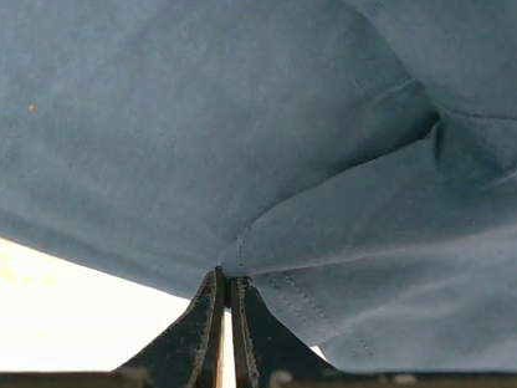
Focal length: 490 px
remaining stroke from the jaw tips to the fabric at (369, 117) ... 0.03 metres
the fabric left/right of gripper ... Right
